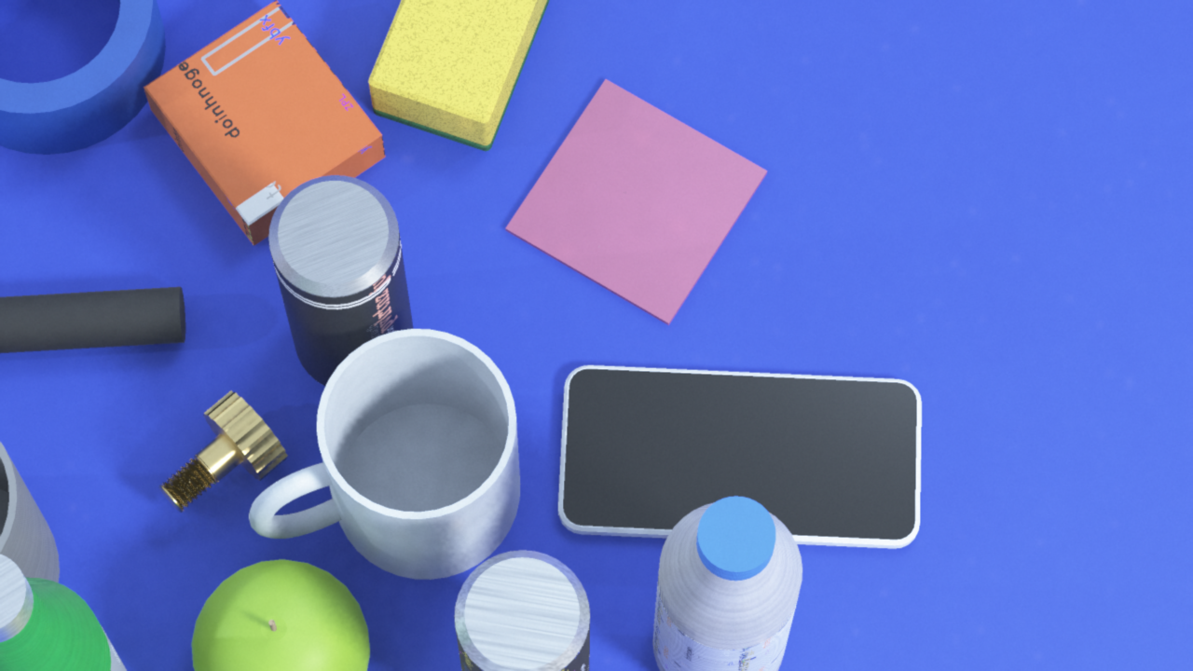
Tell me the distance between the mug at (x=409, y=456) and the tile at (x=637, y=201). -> 0.16 meters.
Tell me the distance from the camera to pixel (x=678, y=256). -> 1.47 meters.
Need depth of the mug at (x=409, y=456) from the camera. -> 1.44 meters.
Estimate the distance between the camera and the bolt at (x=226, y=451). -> 1.41 meters.
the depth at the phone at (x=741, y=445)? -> 1.43 meters.
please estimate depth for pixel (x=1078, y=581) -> 1.42 meters.
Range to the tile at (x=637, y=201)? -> 1.48 meters.
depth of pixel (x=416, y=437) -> 1.44 meters.
